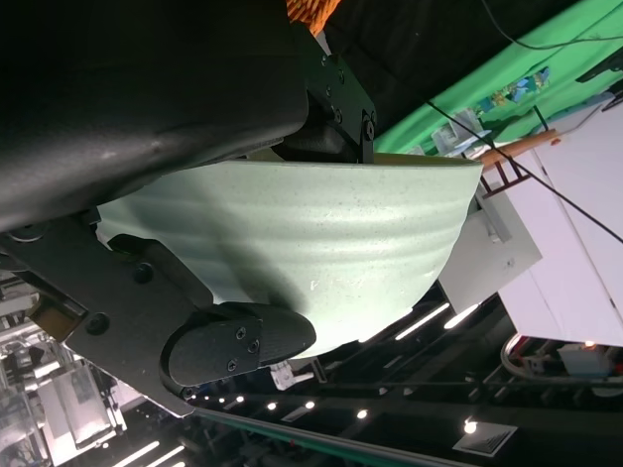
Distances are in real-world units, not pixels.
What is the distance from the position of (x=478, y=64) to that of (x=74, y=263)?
2.506 ft

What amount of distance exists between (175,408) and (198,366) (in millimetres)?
10

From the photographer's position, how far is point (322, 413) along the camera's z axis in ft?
19.026

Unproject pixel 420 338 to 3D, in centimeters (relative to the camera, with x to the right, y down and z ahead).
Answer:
(169.8, 164.4, 602.3)

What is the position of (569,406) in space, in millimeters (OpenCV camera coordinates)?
(2649, 1771, 3875)

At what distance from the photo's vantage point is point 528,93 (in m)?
0.778

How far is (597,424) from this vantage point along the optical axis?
10.646 ft

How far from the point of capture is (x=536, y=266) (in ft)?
6.315

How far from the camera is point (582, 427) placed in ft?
10.835

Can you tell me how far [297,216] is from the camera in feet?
0.294

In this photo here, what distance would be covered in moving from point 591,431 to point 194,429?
5.978 metres

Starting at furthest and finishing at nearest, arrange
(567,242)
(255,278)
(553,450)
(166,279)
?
(553,450) → (567,242) → (255,278) → (166,279)

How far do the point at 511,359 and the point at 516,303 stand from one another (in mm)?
3046

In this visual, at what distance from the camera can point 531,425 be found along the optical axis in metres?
3.636

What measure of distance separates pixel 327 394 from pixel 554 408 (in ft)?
10.775

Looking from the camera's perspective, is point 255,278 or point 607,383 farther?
point 607,383

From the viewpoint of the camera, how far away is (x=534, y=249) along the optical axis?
4.801 feet

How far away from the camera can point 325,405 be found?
577.4cm

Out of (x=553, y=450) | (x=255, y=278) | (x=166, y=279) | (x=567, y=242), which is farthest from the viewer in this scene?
(x=553, y=450)

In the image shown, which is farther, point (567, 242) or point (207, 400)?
point (207, 400)

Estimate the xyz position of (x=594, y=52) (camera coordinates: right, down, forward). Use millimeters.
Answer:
(517, -331, 690)

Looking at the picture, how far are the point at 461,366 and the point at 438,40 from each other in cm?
522.0

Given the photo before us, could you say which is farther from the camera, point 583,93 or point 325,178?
point 583,93
